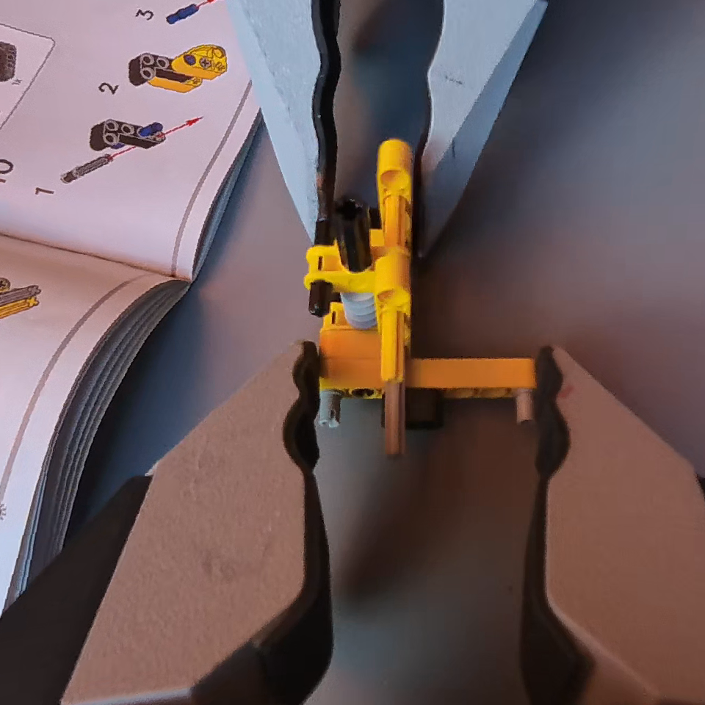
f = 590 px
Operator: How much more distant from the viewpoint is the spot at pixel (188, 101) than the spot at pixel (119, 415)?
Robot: 3.0 cm
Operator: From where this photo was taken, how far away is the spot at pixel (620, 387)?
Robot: 15.1 cm
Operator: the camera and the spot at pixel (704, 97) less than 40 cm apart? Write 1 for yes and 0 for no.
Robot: 1
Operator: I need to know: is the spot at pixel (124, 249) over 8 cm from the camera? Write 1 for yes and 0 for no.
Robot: 1
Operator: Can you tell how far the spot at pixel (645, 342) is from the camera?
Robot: 15.4 cm
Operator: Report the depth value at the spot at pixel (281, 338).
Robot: 16.6 cm
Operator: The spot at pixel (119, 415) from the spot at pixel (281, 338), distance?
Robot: 4.6 cm
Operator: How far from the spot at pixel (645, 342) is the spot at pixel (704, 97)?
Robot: 8.6 cm
